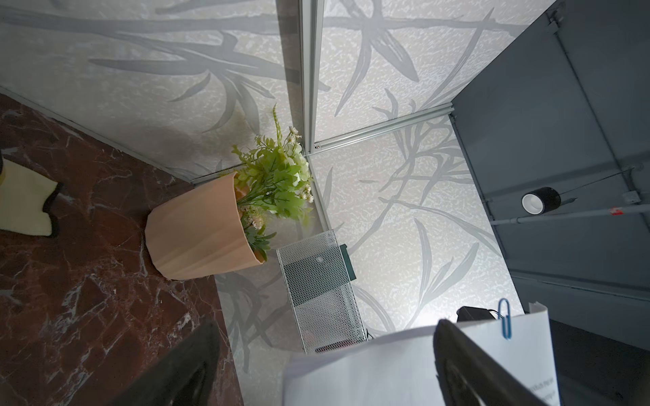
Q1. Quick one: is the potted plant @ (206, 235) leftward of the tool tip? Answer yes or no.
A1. Yes

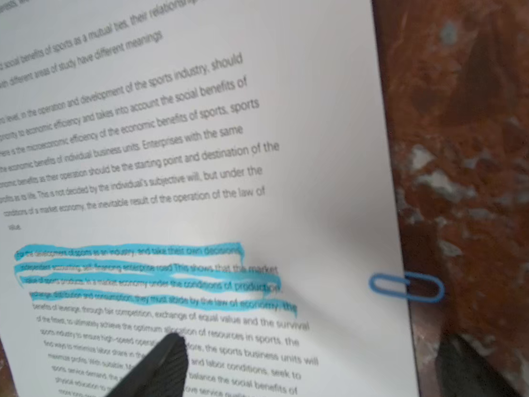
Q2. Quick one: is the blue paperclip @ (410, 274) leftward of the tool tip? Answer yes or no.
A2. No

